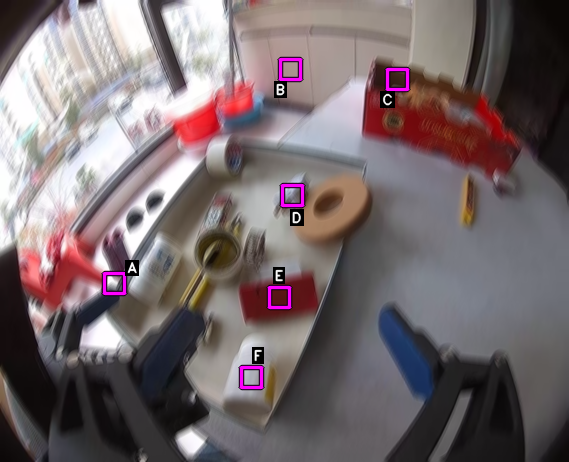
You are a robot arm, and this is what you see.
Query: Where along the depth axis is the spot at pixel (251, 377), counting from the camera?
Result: 12.6 cm.
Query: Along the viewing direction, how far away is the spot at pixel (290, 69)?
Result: 106.8 cm.
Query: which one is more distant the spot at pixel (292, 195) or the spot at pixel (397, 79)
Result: The spot at pixel (397, 79).
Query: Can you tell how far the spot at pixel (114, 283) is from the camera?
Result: 86.0 cm.
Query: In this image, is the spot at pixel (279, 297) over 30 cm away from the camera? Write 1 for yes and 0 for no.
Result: 0
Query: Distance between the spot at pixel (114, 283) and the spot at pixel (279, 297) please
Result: 112.0 cm.
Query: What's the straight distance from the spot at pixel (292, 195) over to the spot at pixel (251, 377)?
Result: 17.0 cm.
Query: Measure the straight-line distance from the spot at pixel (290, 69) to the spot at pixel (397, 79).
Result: 104.2 cm.
